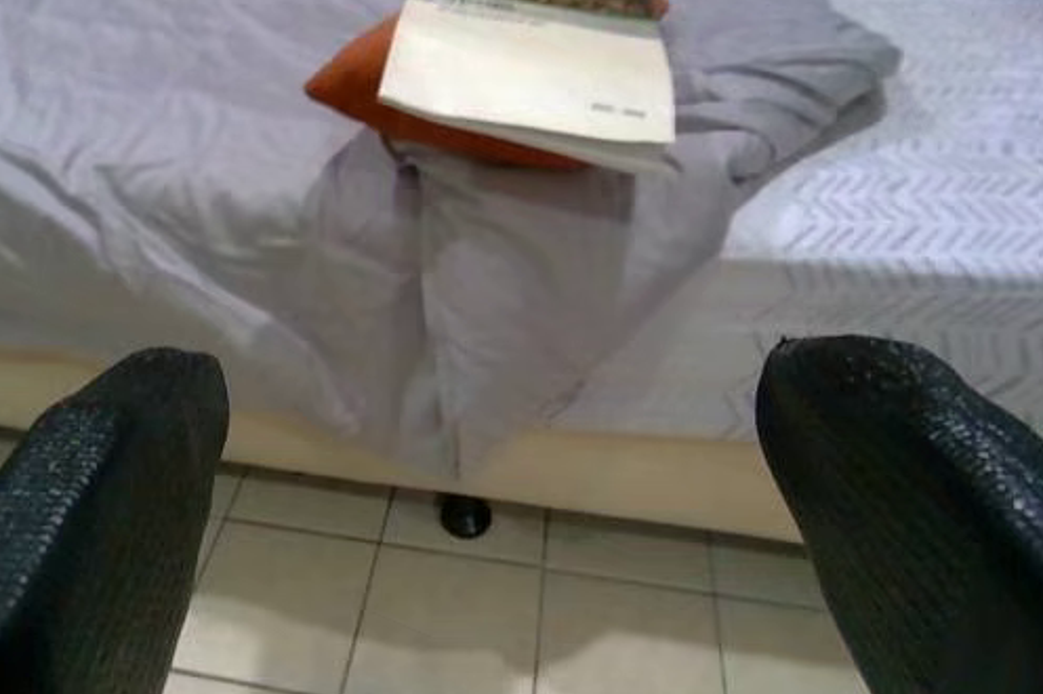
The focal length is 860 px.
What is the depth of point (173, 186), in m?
0.730
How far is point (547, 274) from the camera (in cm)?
64.9
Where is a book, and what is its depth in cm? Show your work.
Position in the image: (535, 53)
Endpoints: (405, 5), (671, 76)
Apparent size = √((671 − 405)² + (76 − 5)²) = 275 px
True size ≈ 19.9 cm
Depth = focal length × true size ÷ apparent size = 860 × 19.9 ÷ 275 = 62.2 cm
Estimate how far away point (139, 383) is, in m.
0.083
